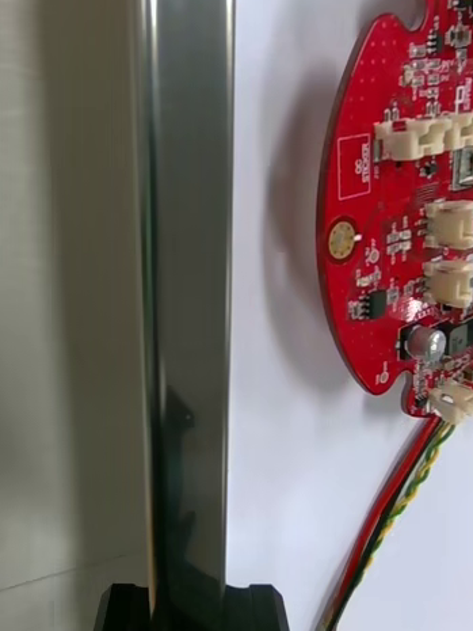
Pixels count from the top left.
> What's the range from the camera to the point at (353, 25)? Tell me briefly.
4.5 in, roughly.
> What's the distance to the point at (124, 272) from the camera position? Tell me briefly.
Its depth is about 4.0 in.
> camera to the point at (366, 272) distance pls
Tell me briefly.
That's 4.7 in.
> How far is the point at (109, 170) from the point at (369, 353)? Tell me briefly.
My estimate is 2.8 in.
> i need the depth for the point at (109, 170)
Tell me briefly.
Looks like 3.7 in.
